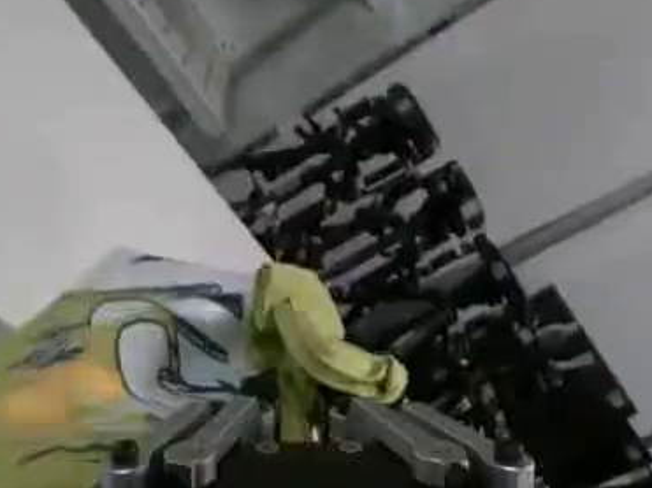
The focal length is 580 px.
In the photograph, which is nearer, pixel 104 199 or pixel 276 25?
pixel 104 199

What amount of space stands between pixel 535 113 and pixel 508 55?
0.692 ft

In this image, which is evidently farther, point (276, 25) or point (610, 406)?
point (610, 406)

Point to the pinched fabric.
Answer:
[306, 341]

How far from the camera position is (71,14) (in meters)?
0.507

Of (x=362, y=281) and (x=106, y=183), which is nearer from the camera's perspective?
(x=106, y=183)

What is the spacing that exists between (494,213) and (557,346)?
473mm

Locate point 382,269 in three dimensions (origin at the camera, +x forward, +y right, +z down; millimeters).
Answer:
(1561, 142, 68)

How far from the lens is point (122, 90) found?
52.9 centimetres

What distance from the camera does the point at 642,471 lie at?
1.983 metres

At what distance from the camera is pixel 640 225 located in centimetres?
209.7

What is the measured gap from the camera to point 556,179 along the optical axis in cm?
195.3

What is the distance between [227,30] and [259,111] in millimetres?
415

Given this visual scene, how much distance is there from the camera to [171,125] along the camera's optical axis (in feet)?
4.017

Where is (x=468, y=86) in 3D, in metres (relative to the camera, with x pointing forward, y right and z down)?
(1.718, 0.400, -0.451)

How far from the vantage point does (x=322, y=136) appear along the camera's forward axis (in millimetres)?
1348

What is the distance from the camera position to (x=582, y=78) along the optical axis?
176.4 centimetres

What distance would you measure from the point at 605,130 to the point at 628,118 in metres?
0.071
